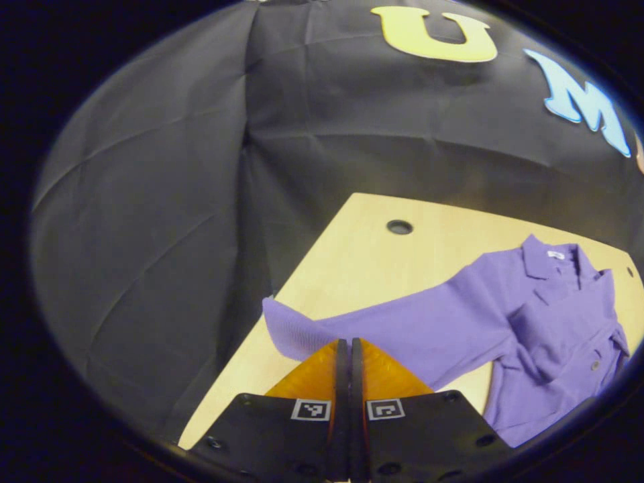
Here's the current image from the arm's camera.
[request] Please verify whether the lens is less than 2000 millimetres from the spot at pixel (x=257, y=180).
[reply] Yes
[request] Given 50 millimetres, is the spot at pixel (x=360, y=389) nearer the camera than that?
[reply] No
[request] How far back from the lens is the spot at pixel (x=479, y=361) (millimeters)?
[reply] 169
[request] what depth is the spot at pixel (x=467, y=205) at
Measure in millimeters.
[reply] 497
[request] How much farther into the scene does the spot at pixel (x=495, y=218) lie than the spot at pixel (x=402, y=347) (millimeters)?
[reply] 224
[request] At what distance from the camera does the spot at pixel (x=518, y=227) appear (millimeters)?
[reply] 397
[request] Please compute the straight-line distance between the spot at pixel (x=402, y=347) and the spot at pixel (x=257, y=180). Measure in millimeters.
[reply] 850
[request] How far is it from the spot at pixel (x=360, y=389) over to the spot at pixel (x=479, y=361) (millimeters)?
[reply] 216
